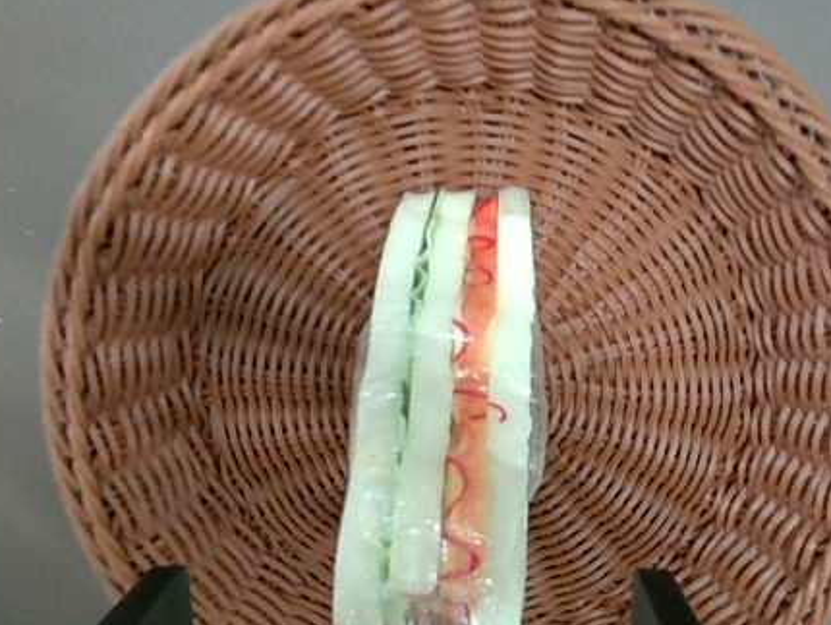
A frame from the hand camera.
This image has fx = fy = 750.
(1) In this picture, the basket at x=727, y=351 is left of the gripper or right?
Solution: Right.
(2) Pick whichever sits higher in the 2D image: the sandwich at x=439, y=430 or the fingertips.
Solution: The sandwich at x=439, y=430.
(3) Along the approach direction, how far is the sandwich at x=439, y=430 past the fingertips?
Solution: 4.5 centimeters.
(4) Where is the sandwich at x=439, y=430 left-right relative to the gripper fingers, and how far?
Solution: 0.3 centimeters right.
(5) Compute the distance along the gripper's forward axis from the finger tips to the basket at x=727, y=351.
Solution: 13.1 centimeters.
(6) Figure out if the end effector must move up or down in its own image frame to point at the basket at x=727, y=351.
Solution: Up.
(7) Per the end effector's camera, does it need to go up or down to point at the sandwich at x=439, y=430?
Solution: Up.
